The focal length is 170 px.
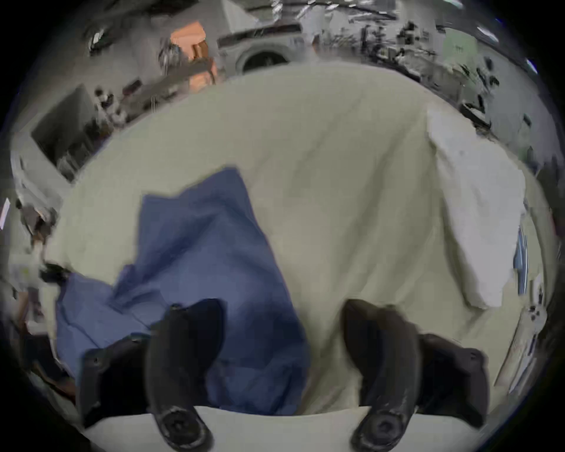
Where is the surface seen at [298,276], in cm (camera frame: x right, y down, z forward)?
(1.1, 3.4, 11.0)

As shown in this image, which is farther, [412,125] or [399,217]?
[412,125]

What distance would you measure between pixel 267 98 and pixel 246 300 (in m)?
0.324

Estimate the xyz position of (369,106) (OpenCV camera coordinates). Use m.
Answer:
(0.145, -0.199, 0.208)

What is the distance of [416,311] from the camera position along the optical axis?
0.084 meters

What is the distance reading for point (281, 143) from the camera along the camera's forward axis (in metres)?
0.177

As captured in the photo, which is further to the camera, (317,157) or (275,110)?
(275,110)

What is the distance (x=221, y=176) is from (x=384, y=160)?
174 millimetres

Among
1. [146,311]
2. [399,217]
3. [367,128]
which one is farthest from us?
[367,128]

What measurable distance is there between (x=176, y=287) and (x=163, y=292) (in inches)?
0.55

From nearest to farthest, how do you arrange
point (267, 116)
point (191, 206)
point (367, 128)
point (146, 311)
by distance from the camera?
point (146, 311)
point (191, 206)
point (367, 128)
point (267, 116)

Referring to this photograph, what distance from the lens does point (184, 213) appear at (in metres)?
0.146

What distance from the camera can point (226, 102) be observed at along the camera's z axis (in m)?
0.275

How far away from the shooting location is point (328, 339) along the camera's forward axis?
0.290 ft

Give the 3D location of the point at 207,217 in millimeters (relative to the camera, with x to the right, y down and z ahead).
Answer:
(-69, -8, 143)

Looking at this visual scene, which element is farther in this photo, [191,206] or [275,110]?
[275,110]

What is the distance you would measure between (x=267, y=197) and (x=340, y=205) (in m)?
0.062

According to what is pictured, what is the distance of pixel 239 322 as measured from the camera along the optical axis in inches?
3.89

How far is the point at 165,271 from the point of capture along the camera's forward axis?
12.8cm

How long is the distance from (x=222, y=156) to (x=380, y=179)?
174 mm

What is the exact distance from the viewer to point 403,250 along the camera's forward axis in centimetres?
10.6

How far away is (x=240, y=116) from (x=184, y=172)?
5.13 inches

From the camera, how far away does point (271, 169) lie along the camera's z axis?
159mm
